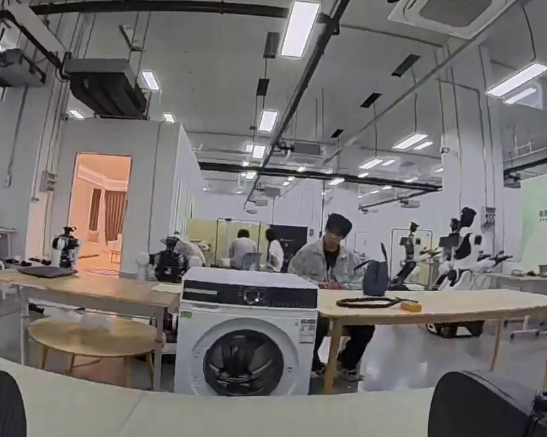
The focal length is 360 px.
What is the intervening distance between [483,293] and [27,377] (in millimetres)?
2631

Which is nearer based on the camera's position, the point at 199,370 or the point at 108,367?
the point at 199,370

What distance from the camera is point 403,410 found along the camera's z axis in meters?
0.91

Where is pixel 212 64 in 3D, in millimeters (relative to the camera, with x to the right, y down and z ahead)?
(-1448, -3795, 8226)

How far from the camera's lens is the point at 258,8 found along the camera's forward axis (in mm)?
3923

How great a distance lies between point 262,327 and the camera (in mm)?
1491

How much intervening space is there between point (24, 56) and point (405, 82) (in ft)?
27.88

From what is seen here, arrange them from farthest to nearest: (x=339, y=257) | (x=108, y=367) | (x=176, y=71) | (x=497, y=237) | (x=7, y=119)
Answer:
(x=176, y=71), (x=497, y=237), (x=7, y=119), (x=339, y=257), (x=108, y=367)

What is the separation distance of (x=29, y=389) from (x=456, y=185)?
23.359 feet

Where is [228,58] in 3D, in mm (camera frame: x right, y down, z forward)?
(-1007, -3833, 7990)

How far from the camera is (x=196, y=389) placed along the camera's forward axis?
56.90 inches

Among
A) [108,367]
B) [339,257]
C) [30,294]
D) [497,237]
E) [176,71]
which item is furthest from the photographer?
[176,71]

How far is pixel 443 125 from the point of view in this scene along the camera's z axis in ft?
22.56

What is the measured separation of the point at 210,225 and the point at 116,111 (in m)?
3.20

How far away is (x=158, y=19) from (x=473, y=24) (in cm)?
595.9

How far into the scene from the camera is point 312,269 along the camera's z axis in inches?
113.08

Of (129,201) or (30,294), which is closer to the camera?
(30,294)

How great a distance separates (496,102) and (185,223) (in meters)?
7.33

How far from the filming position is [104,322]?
1895 mm

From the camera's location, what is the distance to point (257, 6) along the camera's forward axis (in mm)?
3919

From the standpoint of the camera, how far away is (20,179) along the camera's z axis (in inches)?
203.52

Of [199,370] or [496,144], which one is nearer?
[199,370]

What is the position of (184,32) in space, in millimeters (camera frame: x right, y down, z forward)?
(-1825, -4013, 6882)
